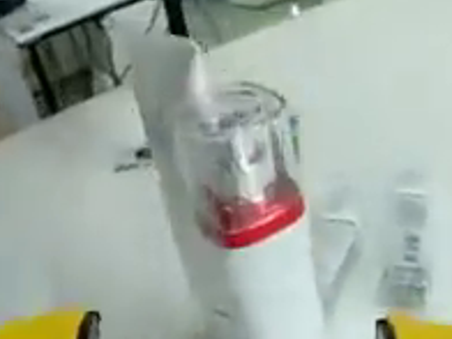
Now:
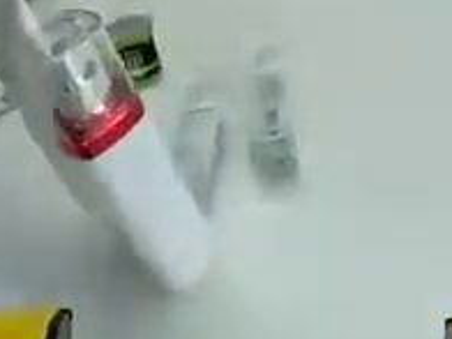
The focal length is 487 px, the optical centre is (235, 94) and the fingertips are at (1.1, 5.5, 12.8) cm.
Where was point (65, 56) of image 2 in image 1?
[235, 134]
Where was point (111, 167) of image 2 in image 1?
[247, 259]
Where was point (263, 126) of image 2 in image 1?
[401, 250]
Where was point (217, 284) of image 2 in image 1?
out of view
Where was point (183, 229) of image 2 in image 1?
[299, 337]
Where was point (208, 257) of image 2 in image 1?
out of view
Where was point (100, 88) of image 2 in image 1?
[263, 177]
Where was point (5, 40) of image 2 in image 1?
[167, 98]
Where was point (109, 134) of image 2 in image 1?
[261, 229]
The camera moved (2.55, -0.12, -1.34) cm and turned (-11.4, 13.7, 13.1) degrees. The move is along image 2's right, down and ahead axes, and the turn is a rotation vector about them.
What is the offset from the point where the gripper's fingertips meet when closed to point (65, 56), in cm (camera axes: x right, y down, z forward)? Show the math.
In image 1: (235, 134)
Lens distortion: too large to triangulate
Depth by eye ≈ 17.8 cm
Right of the camera ≈ -6.5 cm
Down from the camera ≈ -1.5 cm
Offset = (right, down, depth) - fingertips = (-6.5, -1.5, 17.8) - (1.1, 5.5, 12.8) = (-7.6, -7.0, 5.0) cm
Between the fingers? no
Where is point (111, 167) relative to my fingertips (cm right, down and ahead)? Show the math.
In image 1: (247, 259)
Lens distortion: too large to triangulate
Depth by eye ≈ 19.8 cm
Right of the camera ≈ -5.2 cm
Down from the camera ≈ 3.1 cm
Offset = (right, down, depth) - fingertips = (-5.2, 3.1, 19.8) - (1.1, 5.5, 12.8) = (-6.3, -2.4, 7.0) cm
Between the fingers? no
